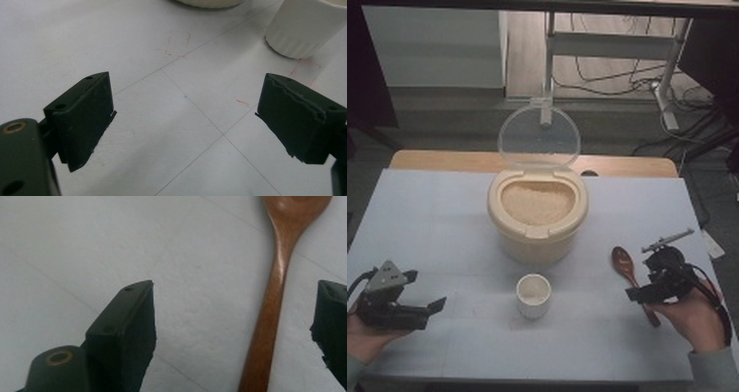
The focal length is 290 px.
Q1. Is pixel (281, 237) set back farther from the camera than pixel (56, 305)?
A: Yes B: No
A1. B

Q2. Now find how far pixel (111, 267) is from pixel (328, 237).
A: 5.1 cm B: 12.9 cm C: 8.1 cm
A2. B

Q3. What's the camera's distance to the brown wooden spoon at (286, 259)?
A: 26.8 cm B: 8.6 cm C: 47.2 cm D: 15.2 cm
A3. D

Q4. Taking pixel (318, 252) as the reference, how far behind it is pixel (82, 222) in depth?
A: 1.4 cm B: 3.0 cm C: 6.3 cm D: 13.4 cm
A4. B

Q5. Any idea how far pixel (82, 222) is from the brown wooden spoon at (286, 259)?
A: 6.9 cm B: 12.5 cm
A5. B

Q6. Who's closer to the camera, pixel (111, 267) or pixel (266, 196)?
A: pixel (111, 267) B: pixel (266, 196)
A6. B

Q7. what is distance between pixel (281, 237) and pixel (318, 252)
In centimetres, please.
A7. 2.5 cm

